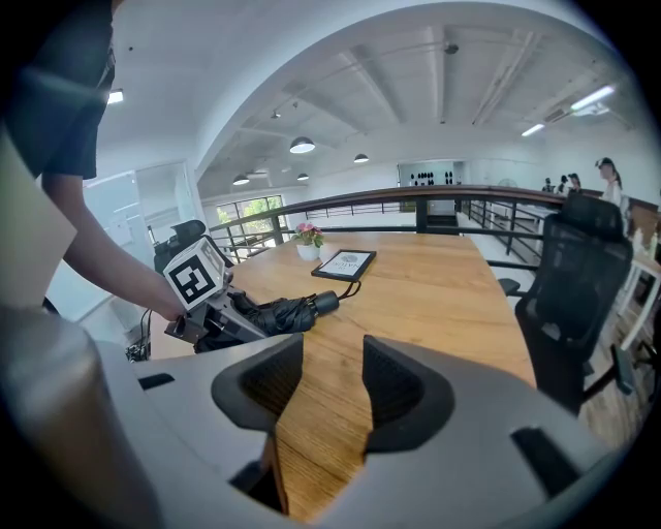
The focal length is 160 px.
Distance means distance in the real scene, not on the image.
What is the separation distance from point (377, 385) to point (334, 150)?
661.2cm

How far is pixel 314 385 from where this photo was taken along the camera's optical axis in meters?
0.180

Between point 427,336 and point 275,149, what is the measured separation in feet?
20.056

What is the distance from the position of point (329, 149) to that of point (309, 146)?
3202mm

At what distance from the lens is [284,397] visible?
7.2cm

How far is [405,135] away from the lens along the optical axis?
13.357 ft

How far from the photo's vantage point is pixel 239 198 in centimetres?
492.2

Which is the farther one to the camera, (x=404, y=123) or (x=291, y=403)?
(x=404, y=123)

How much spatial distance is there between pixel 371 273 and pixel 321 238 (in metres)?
0.226

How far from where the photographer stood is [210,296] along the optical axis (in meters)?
0.194

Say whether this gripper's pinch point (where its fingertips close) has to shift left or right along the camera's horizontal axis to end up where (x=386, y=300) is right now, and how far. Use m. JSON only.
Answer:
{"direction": "right", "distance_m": 0.124}

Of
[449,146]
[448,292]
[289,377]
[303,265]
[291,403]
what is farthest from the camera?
[449,146]

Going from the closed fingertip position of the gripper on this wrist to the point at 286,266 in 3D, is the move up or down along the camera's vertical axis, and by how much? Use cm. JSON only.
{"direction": "up", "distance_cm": 3.5}

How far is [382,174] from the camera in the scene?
5.226 metres

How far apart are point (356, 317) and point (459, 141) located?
6.401m

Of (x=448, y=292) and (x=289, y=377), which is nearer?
(x=289, y=377)

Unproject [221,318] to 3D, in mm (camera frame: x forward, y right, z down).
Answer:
(198, -168, 87)

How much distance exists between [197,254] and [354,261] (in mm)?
426

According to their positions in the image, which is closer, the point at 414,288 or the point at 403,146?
the point at 414,288

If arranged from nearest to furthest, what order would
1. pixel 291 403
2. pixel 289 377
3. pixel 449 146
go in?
pixel 289 377 → pixel 291 403 → pixel 449 146

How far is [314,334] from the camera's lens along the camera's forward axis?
270mm

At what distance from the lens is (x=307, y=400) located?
16.1 cm

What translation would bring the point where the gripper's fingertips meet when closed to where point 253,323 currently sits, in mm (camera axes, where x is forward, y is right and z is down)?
(127, -125, 51)

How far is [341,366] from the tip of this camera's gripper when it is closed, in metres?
0.143

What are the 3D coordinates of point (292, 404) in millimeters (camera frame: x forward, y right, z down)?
(156, -52, 186)

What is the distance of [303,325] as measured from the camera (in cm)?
26.3

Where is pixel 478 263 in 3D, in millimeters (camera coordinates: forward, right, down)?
(377, 449, 8)
